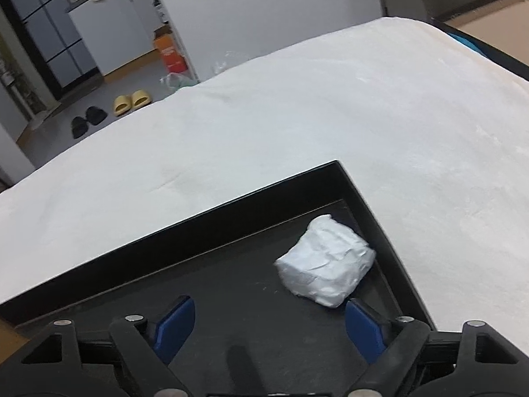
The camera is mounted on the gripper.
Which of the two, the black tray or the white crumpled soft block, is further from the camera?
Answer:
The more distant is the black tray.
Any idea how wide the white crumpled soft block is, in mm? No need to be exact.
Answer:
Maybe 47 millimeters.
